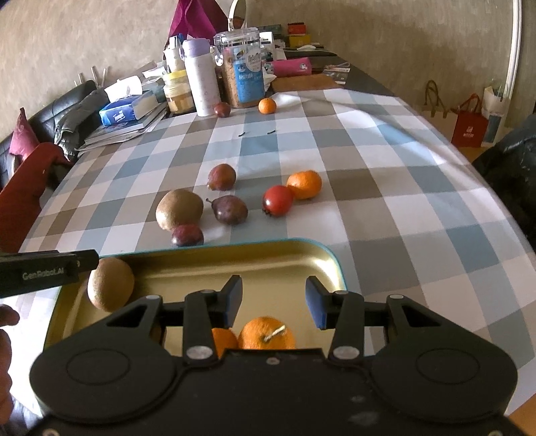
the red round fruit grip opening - 3.4 centimeters
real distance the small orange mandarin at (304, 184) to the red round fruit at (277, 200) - 3.7 centimeters
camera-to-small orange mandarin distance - 28.3 centimeters
